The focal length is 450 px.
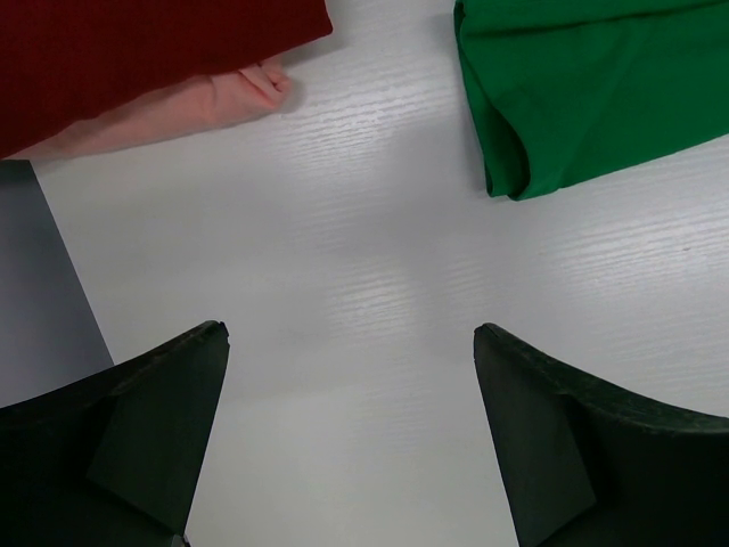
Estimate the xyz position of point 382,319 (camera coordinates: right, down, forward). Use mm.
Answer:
(9, 24, 272)

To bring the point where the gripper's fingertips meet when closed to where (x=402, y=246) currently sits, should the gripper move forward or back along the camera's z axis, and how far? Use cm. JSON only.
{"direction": "forward", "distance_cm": 10.8}

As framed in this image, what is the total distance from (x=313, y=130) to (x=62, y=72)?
0.377 ft

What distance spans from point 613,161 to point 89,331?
1.090ft

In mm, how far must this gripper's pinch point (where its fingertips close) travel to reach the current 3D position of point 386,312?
122

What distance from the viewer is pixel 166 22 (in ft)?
0.602

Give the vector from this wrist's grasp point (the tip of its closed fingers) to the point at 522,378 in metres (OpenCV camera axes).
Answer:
(0.042, 0.007, -0.046)

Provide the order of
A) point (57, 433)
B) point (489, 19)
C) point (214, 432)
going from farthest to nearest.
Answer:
point (214, 432)
point (489, 19)
point (57, 433)

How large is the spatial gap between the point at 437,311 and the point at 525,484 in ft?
0.552

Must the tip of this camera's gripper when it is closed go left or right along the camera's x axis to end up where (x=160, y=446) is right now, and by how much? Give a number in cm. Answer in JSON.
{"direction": "left", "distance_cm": 4.2}

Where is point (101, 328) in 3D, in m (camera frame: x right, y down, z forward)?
(-0.176, 0.032, 0.292)

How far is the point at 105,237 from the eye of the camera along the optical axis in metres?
0.272

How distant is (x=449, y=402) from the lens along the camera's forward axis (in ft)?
0.936

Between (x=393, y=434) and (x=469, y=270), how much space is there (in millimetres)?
122

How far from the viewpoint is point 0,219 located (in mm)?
266

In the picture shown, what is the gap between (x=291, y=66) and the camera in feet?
0.768

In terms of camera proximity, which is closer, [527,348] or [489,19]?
[527,348]

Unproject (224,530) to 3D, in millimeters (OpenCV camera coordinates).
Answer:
(-108, 190, 335)

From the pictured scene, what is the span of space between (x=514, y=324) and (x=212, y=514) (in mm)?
262

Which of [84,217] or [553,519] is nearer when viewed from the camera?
[553,519]

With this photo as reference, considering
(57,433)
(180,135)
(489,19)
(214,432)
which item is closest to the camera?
(57,433)

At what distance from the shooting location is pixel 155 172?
0.257 metres

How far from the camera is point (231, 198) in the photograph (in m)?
0.258

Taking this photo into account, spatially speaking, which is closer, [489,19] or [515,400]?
[515,400]

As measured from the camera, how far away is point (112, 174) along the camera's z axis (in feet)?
0.854

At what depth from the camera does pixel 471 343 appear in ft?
0.891

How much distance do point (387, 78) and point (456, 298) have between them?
0.127 m
